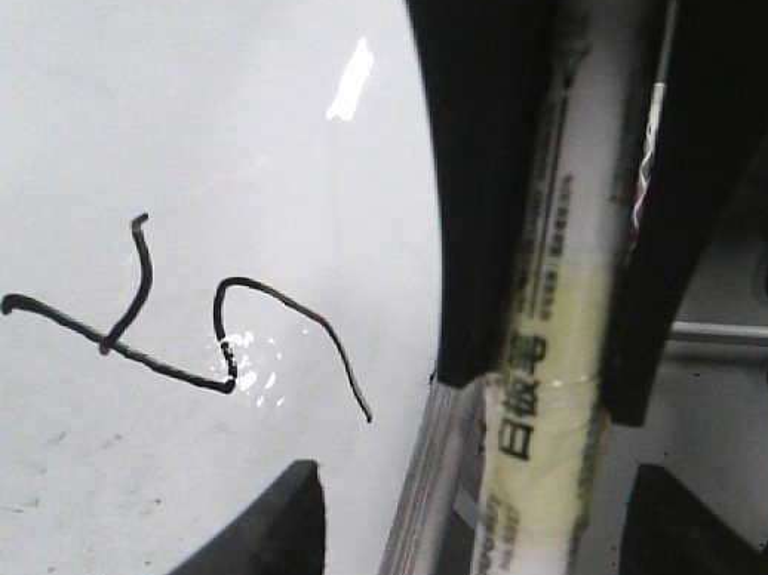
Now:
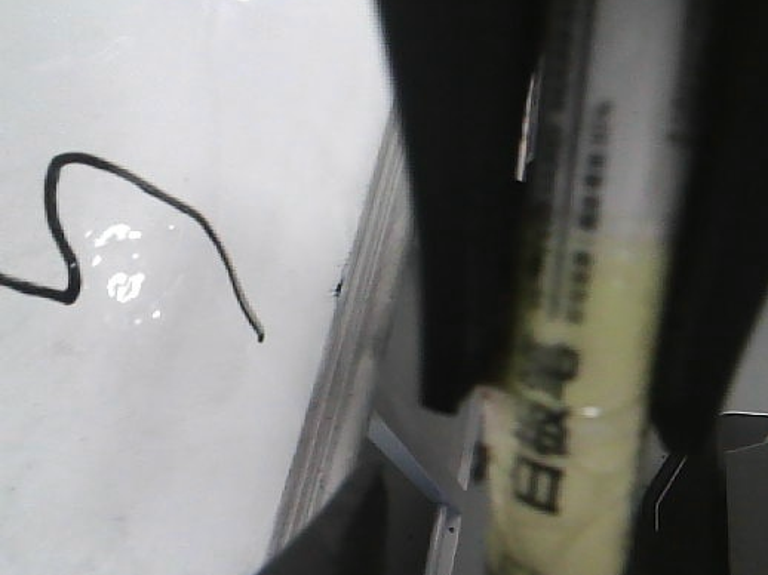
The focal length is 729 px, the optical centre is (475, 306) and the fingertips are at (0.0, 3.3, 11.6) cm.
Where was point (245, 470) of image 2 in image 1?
[355, 529]
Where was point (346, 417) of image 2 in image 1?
[436, 486]
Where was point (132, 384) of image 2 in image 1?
[272, 457]
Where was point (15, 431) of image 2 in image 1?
[185, 493]
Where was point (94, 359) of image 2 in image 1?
[244, 436]
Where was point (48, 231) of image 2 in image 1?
[215, 338]
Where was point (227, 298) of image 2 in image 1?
[344, 387]
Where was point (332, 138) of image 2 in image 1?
[428, 251]
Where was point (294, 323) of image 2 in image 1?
[396, 407]
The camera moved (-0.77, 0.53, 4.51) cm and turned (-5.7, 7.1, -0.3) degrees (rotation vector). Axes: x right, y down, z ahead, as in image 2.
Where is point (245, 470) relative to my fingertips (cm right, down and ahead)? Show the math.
Match in image 1: (355, 529)
Lens distortion: small
Corrected for the turn = (355, 529) rotated by (5.7, -7.1, 0.3) degrees = (263, 456)
Shift in x = 263 − 245 = 18 px
Pixels from centre = 263 − 475 = -212 px
Depth = (focal length × move right − pixels from centre × move ahead) / shift = (729 × (-0.77) − (-212) × 4.51) / 18 = (-561.33 − (-956.12)) / 18 = 394.79 / 18 = 21.9 cm
Right of the camera = (x − centre x) × depth / focal length = (245 − 475) × 21.9 / 729 = -6.9 cm
Down from the camera = (y − centre y) × depth / focal length = (470 − 306) × 21.9 / 729 = 4.9 cm
Offset = (right, down, depth) − fingertips = (-6.9, 4.9, 21.9) − (0.0, 3.3, 11.6) = (-6.9, 1.6, 10.3) cm
Between the fingers? no
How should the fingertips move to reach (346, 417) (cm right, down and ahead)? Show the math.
Match in image 1: (436, 486)
Lens distortion: small
Corrected for the turn = (436, 486) rotated by (5.7, -7.1, 0.3) degrees = (345, 412)
Shift in y = 412 − 417 = -5 px, too small to triangulate
Depth by eye ≈ 22.9 cm
Right of the camera = (x − centre x) × depth / focal length = (346 − 475) × 22.9 / 729 = -4.1 cm
Down from the camera = (y − centre y) × depth / focal length = (417 − 306) × 22.9 / 729 = 3.5 cm
Offset = (right, down, depth) − fingertips = (-4.1, 3.5, 22.9) − (0.0, 3.3, 11.6) = (-4.1, 0.2, 11.3) cm
Between the fingers? no
